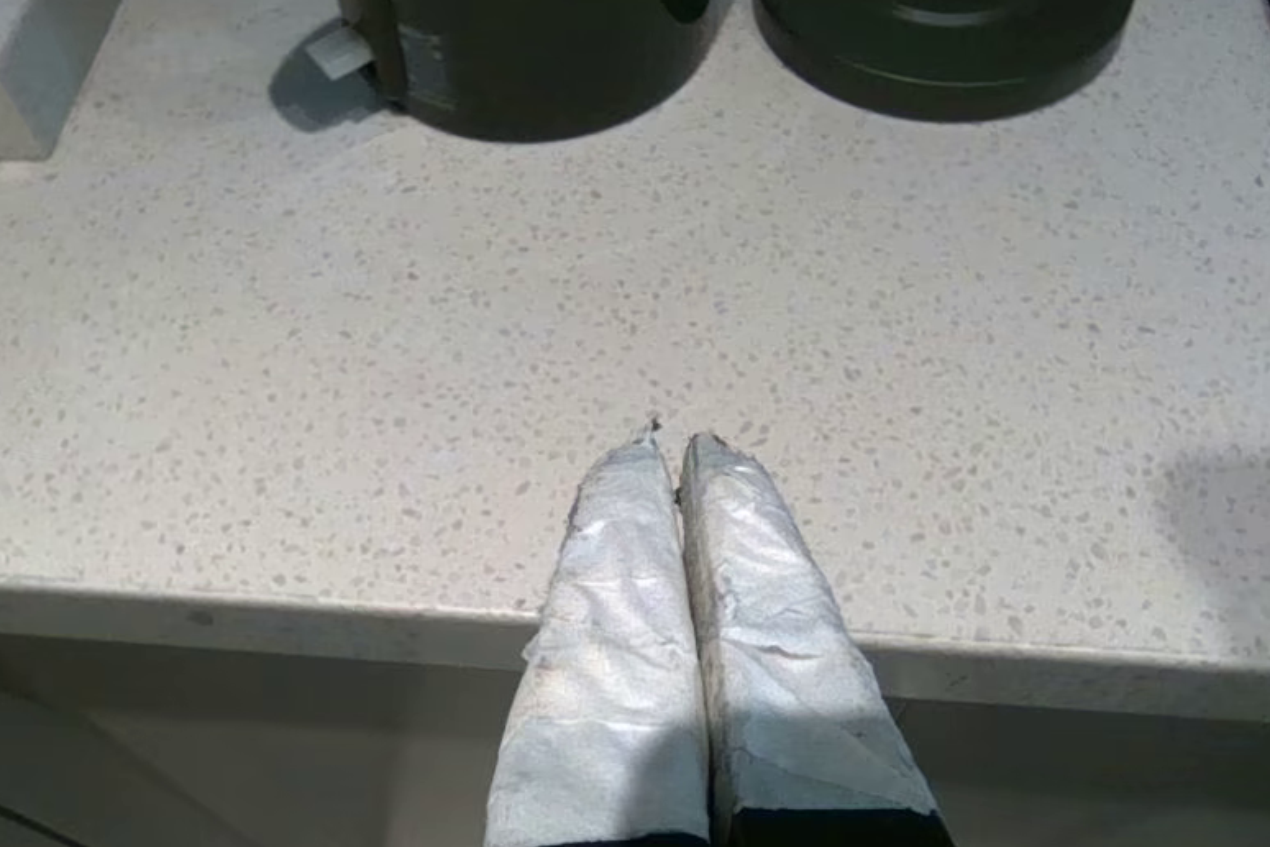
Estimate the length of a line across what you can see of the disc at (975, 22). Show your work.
True size ≈ 13.1 cm
Edge pixels: (760, 22), (1124, 22)
Apparent size = 1124 - 760 = 364 px
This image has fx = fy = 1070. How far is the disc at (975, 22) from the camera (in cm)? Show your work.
Depth = focal length · true size / apparent size = 1070 · 13.1 / 364 = 38.5 cm
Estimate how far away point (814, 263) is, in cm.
35.9
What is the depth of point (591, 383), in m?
0.342
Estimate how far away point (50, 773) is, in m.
0.493
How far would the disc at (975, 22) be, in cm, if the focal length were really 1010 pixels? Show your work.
Depth = focal length · true size / apparent size = 1010 · 13.1 / 364 = 36.3 cm
